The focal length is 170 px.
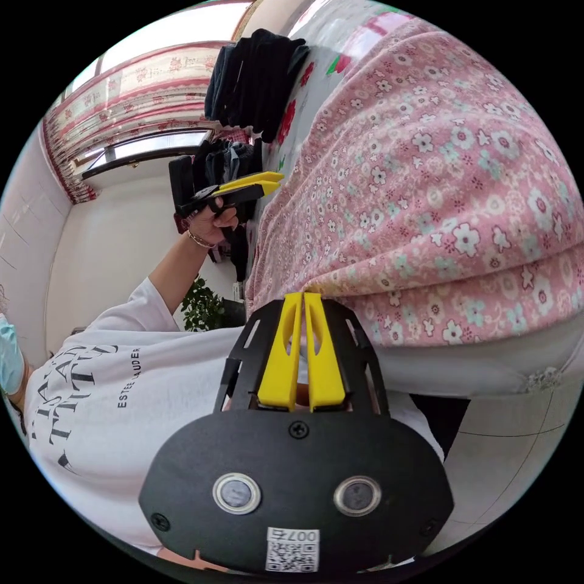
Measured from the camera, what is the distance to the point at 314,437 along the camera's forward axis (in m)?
0.042

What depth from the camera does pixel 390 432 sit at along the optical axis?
0.039m

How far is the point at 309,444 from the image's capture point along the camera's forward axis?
0.131 ft

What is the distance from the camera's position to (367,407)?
53mm

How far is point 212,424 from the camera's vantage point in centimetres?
4.4

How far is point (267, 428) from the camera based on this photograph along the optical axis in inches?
1.74
